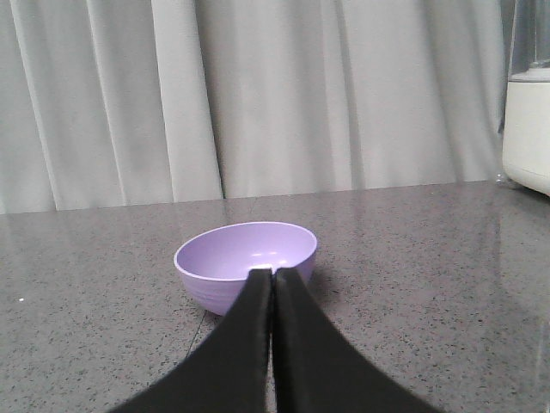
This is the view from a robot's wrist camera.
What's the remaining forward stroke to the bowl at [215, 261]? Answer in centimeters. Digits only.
28.5
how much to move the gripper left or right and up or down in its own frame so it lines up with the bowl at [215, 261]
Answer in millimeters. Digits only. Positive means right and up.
[-57, -154]
